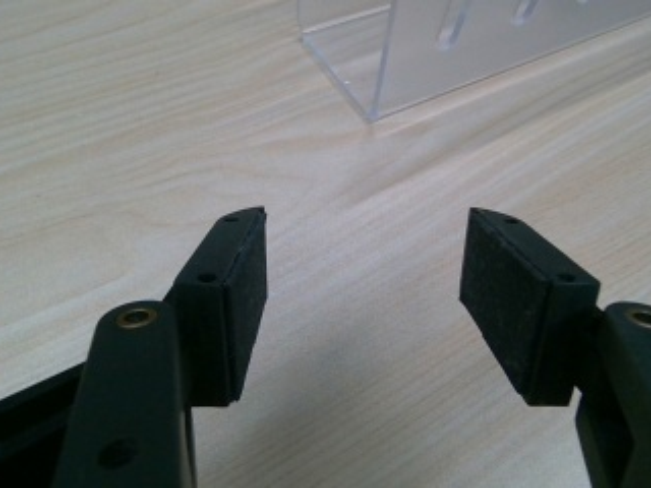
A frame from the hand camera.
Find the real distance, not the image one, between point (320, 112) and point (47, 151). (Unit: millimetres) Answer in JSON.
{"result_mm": 105}
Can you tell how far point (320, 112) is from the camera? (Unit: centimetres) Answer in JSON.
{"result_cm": 18.4}
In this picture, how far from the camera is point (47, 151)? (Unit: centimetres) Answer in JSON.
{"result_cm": 16.7}
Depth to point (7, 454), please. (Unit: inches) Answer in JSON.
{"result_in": 2.4}
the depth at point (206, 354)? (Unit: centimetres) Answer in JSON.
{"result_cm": 7.8}
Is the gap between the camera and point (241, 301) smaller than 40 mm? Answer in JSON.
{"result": false}
